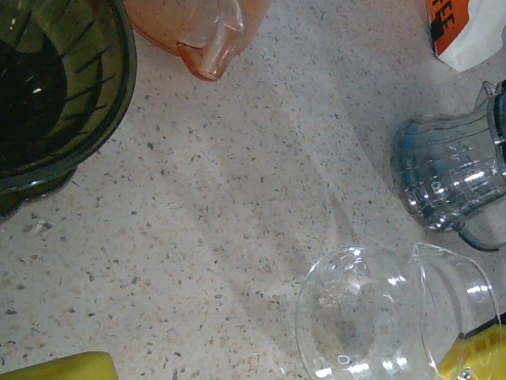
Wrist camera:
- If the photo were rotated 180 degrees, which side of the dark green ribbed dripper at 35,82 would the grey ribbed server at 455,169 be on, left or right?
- left
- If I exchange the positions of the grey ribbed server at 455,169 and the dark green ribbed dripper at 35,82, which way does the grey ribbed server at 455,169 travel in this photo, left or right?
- left
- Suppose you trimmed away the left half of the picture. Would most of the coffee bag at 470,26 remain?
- yes
